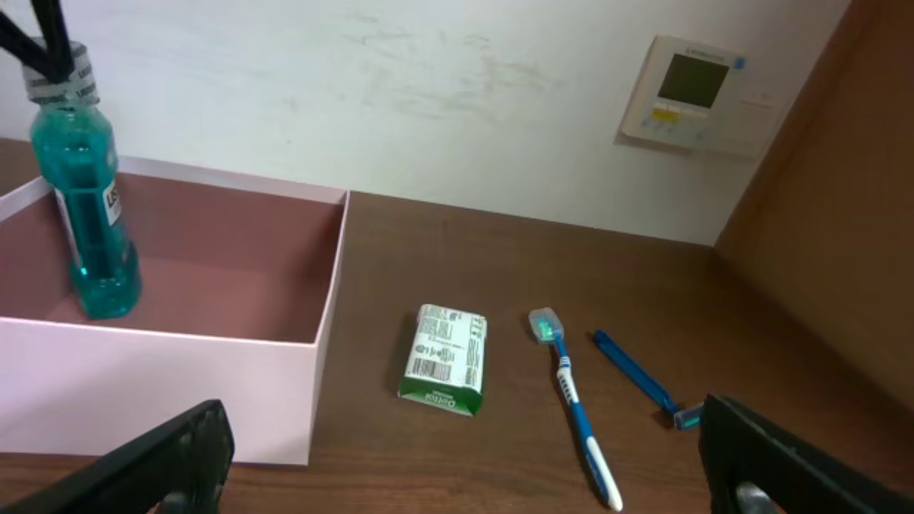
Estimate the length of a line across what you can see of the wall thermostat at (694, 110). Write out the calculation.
True size ≈ 12.6 cm
Edge pixels: (687, 147), (708, 46)
Size in the image = √((708 − 687)² + (147 − 46)²) = 103 px
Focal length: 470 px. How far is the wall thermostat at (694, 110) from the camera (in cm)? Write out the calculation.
Distance = focal length × true size / size in the image = 470 × 12.6 / 103 = 57.5 cm
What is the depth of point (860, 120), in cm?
54.7
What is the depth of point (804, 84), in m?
0.606
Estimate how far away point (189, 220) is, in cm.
37.6
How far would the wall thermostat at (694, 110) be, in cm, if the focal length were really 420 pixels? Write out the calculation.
Distance = focal length × true size / size in the image = 420 × 12.6 / 103 = 51.4 cm
